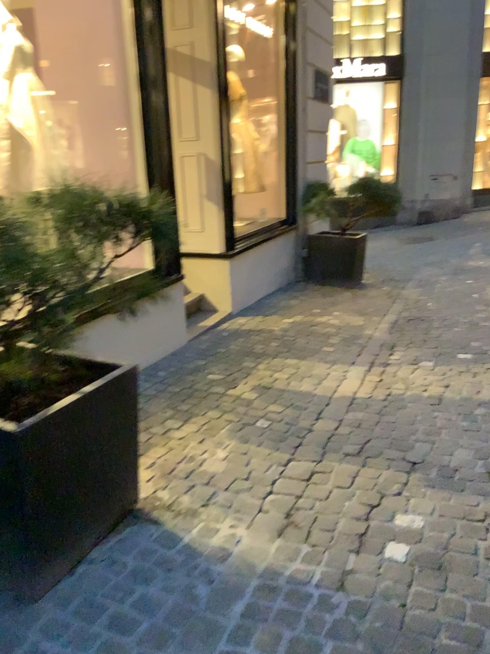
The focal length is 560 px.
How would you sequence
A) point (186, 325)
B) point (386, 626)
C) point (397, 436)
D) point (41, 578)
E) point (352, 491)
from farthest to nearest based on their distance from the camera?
point (186, 325) > point (397, 436) > point (352, 491) > point (41, 578) > point (386, 626)

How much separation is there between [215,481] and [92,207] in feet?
4.20

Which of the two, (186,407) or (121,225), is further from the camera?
(186,407)

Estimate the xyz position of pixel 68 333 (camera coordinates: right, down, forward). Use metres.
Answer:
(-0.50, 0.02, 1.60)

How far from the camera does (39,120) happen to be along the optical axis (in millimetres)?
3235

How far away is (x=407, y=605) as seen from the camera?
5.59 ft

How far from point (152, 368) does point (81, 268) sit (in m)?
2.13

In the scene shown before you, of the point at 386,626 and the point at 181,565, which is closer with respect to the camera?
the point at 386,626

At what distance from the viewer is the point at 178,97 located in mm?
4739

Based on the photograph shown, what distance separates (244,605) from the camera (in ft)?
5.80

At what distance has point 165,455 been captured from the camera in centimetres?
269

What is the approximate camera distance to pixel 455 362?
386 cm

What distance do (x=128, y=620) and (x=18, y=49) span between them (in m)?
2.95

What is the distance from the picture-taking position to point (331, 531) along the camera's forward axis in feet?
6.90

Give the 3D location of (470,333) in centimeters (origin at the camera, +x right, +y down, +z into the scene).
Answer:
(180, 5, 448)

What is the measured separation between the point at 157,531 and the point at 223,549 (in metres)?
0.27

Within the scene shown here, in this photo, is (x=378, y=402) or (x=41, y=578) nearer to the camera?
(x=41, y=578)

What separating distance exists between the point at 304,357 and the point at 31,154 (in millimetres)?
2237

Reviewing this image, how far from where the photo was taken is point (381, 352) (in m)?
4.15

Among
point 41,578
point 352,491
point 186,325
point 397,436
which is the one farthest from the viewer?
point 186,325

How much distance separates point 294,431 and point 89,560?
1.31 metres

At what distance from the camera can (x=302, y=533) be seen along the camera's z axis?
2107mm

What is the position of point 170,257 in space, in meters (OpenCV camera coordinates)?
(-0.28, -0.26, 2.08)
